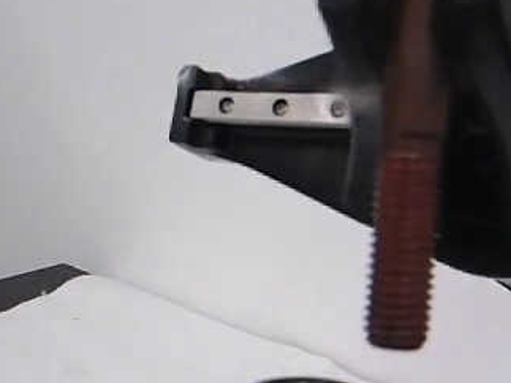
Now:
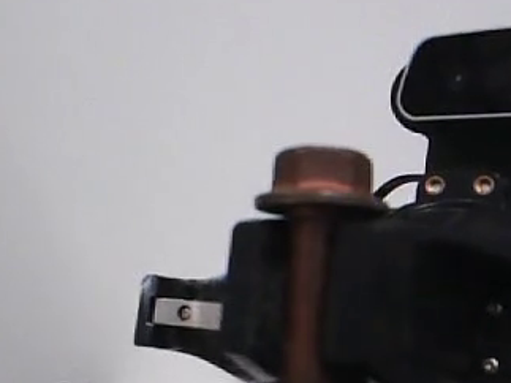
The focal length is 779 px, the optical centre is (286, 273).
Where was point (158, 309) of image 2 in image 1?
moved
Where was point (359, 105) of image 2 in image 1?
out of view
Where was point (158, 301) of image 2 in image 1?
moved
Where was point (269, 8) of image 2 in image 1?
out of view
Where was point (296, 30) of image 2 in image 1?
out of view
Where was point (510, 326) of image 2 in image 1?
moved
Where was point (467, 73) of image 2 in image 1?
moved
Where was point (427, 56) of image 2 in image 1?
moved
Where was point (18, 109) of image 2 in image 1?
out of view
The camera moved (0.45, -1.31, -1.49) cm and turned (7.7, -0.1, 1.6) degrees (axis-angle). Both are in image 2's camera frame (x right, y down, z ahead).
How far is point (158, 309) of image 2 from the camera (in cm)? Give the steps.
In image 1: it moved, so can't triangulate
Depth by eye ≈ 21.5 cm
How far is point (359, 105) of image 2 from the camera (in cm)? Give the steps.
In image 1: out of view, so can't triangulate
Depth by eye ≈ 70.6 cm
